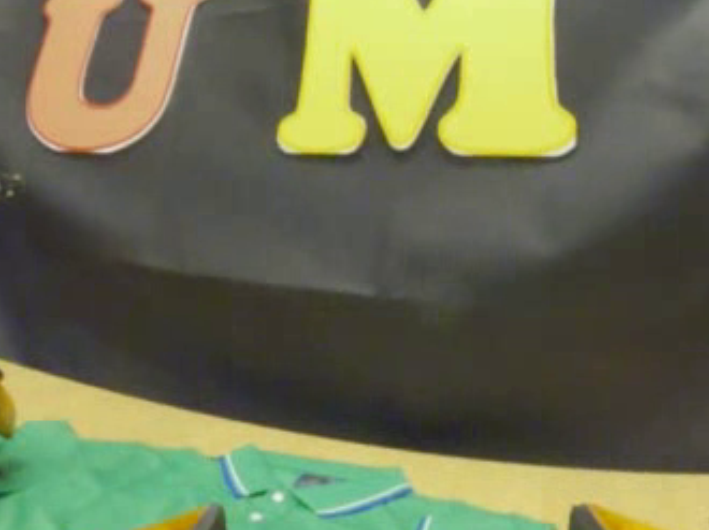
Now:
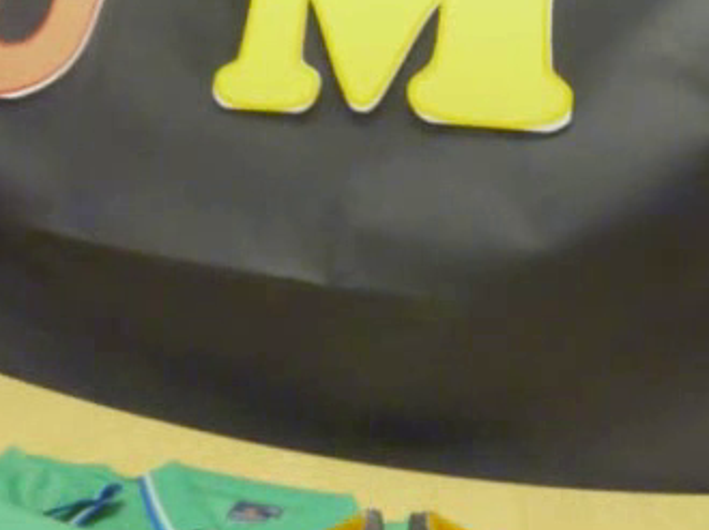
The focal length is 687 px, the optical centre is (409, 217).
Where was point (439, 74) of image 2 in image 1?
[463, 113]
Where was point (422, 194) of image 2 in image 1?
[455, 215]
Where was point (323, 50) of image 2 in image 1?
[366, 99]
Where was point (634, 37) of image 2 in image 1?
[627, 68]
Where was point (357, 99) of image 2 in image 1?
[397, 139]
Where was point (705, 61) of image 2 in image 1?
[688, 83]
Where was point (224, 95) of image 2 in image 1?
[286, 142]
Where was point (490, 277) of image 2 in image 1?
[516, 283]
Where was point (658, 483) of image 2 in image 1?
[681, 465]
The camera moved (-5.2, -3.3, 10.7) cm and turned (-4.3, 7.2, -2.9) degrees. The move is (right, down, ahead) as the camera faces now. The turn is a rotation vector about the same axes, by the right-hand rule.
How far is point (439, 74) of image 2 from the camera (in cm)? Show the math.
In image 1: (463, 113)
Lens distortion: too large to triangulate
Depth ≈ 60.4 cm
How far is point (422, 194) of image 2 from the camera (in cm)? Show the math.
In image 1: (455, 215)
Lens distortion: small
With the camera's turn undone = (455, 215) rotated by (4.3, -7.2, 2.9) degrees = (370, 163)
Disparity in x = 370 - 422 = -52 px
Pixels from centre = 370 - 409 = -39 px
Depth = (focal length * move right - pixels from centre * move ahead) / disparity = (687 * (-5.2) - (-39) * 10.7) / (-52) = (-3572.4 - (-417.3)) / (-52) = -3155.1 / (-52) = 60.7 cm
